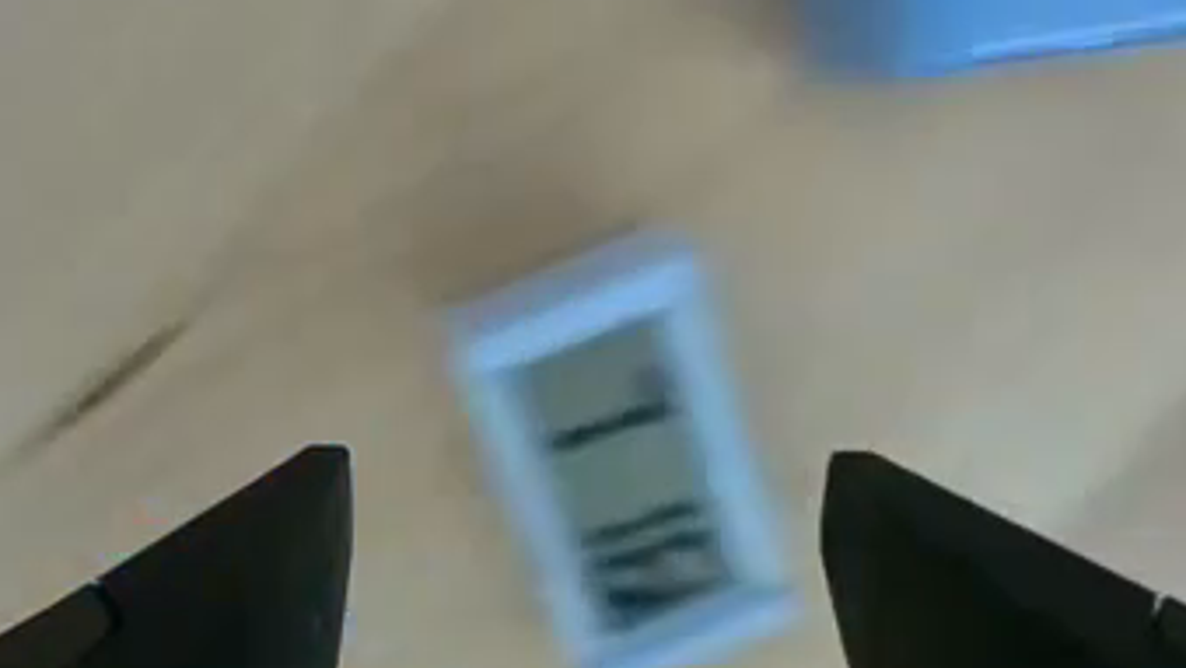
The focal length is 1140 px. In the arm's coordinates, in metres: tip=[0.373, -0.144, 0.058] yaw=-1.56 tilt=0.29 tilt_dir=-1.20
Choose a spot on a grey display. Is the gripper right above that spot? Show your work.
Grey display: pixel (624, 463)
Going straight down, the gripper lands at: (451, 346)
Offset right in the picture ≈ 0.023 m
Offset up in the picture ≈ -0.016 m
Picture right, in the arm's axes = (cos(yaw), sin(yaw)) = (cos(-1.56), sin(-1.56)) = (0.011, -1.000)
Picture up, in the arm's axes = (-sin(yaw), cos(yaw)) = (1.000, 0.011)
Move = offset right * picture right + offset up * picture up = 0.023 * (0.011, -1.000) + (-0.016) * (1.000, 0.011) = (-0.016, -0.023) m
Goal = tip + move = (0.373, -0.144) + (-0.016, -0.023) = (0.357, -0.167) m
Distance to move = sqrt((-0.016)^2 + (-0.023)^2) = 0.028 m
Lined up (within 0.02 m)? 0.028 >= 0.02, so no
